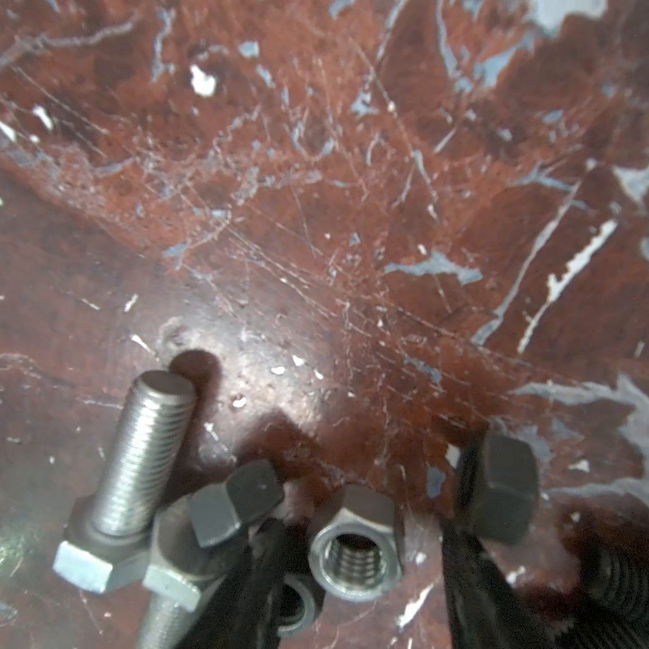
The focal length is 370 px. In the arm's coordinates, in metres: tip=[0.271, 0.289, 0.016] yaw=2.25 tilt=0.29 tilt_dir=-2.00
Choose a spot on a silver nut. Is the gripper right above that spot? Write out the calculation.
Silver nut: at (349, 555)
Going straight down, the gripper lands at: (363, 534)
Offset right in the picture ≈ -0.004 m
Offset up in the picture ≈ -0.008 m
Picture right, in the arm's axes = (cos(yaw), sin(yaw)) = (cos(2.25), sin(2.25)) = (-0.628, 0.778)
Picture up, in the arm's axes = (-sin(yaw), cos(yaw)) = (-0.778, -0.628)
Move = offset right · picture right + offset up · picture up = -0.004 · (-0.628, 0.778) + (-0.008) · (-0.778, -0.628) = (0.009, 0.002) m
Target = tip + move = (0.271, 0.289) + (0.009, 0.002) = (0.280, 0.291) m
Length of the move = √(0.009² + 0.002²) = 0.009 m
Lined up (within 0.02 m)? 0.009 < 0.02, so yes
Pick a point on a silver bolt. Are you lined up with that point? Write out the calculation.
Silver bolt: at (161, 397)
Going straight down, the gripper lands at: (363, 534)
Offset right in the picture ≈ -0.049 m
Offset up in the picture ≈ 0.035 m
Picture right, in the arm's axes = (cos(yaw), sin(yaw)) = (cos(2.25), sin(2.25)) = (-0.628, 0.778)
Picture up, in the arm's axes = (-sin(yaw), cos(yaw)) = (-0.778, -0.628)
Move = offset right · picture right + offset up · picture up = -0.049 · (-0.628, 0.778) + 0.035 · (-0.778, -0.628) = (0.004, -0.060) m
Target = tip + move = (0.271, 0.289) + (0.004, -0.060) = (0.275, 0.229) m
Length of the move = √(0.004² + (-0.060)²) = 0.060 m
Lined up (within 0.02 m)? 0.060 ≥ 0.02, so no
